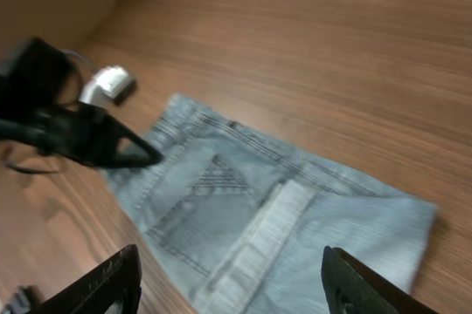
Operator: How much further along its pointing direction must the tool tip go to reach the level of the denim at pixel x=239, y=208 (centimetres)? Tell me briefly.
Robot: 25.5 cm.
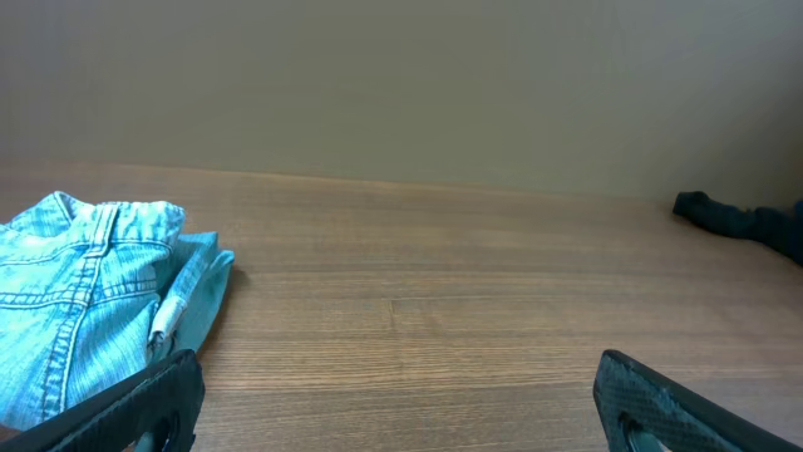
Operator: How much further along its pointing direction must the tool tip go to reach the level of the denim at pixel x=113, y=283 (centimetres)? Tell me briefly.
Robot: 14.2 cm.
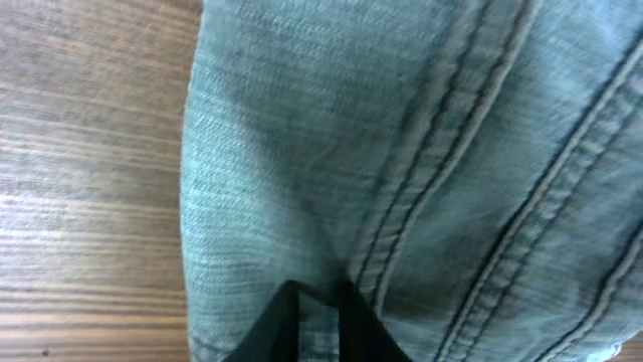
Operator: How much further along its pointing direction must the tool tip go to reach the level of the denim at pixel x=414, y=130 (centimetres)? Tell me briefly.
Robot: 3.2 cm.
